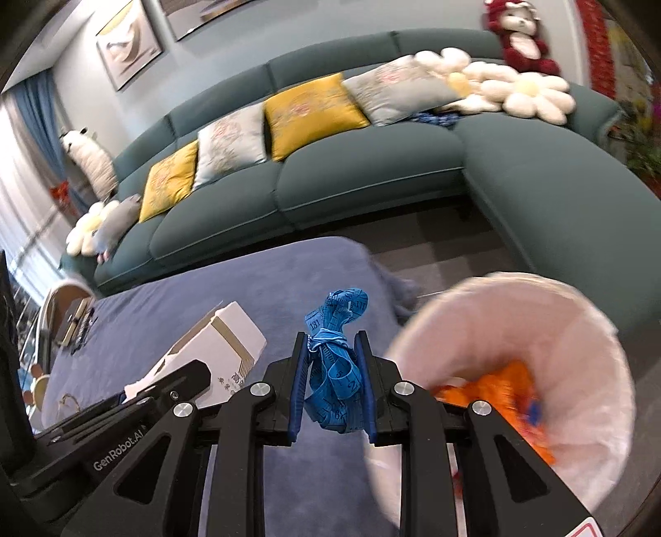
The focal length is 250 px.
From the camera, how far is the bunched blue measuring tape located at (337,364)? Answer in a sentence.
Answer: Measured from the camera, the bunched blue measuring tape located at (337,364) is 0.102 meters away.
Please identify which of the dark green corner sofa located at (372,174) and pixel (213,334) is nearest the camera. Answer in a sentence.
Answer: Of the dark green corner sofa located at (372,174) and pixel (213,334), the camera is closer to pixel (213,334).
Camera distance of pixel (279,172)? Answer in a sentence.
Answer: Looking through the camera, pixel (279,172) is about 0.949 meters away.
